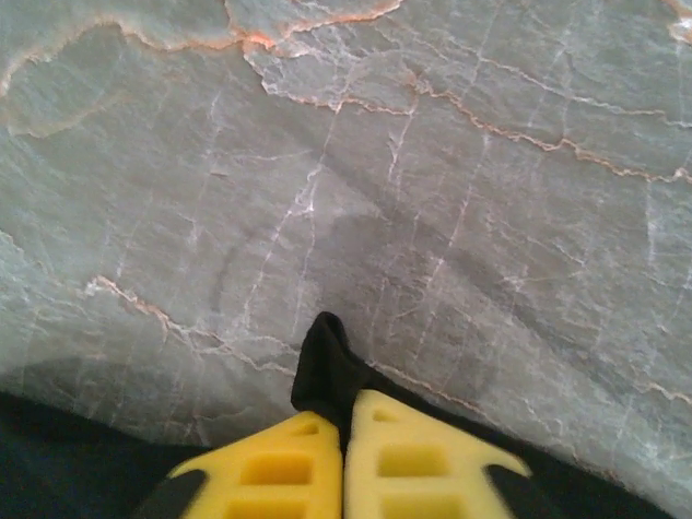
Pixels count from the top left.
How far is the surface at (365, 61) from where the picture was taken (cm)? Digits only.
9.6
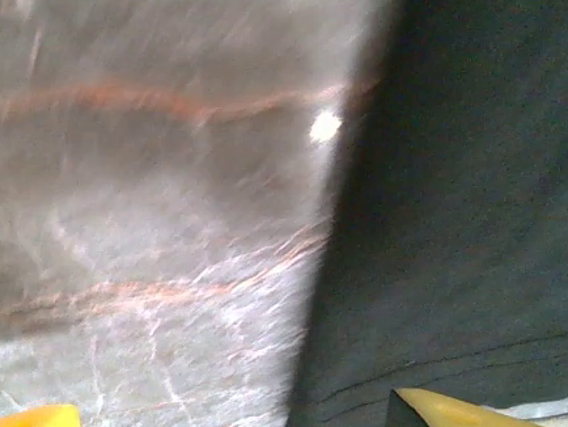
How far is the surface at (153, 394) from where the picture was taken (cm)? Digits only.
12.4
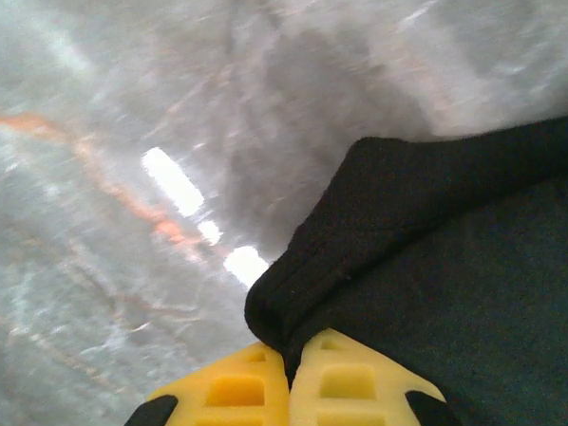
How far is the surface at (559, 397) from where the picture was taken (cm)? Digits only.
11.1
